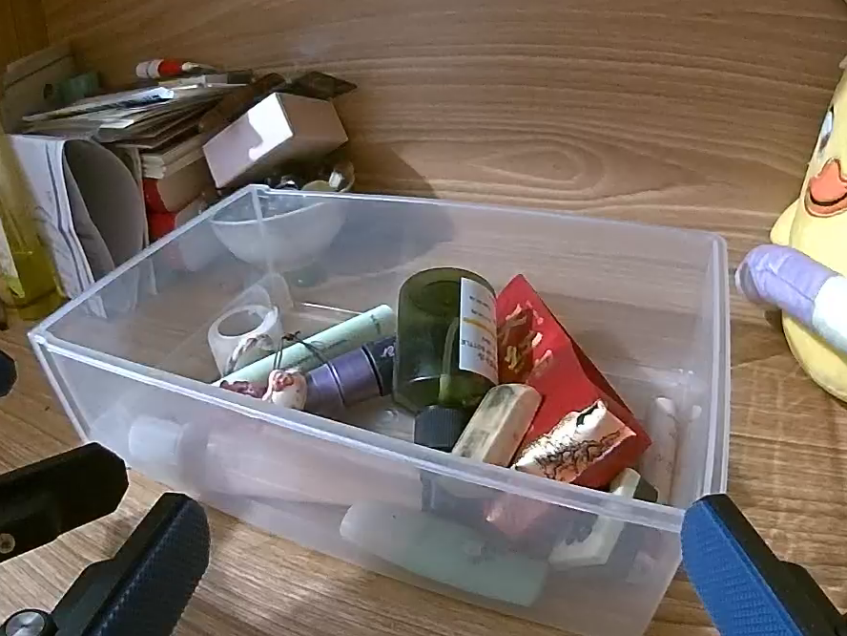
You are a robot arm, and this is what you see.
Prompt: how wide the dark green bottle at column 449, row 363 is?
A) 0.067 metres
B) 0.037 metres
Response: B)

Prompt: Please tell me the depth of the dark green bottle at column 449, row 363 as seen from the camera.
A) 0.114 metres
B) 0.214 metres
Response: B)

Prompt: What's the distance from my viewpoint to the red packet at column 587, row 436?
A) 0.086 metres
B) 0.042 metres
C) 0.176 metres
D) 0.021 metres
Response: C)

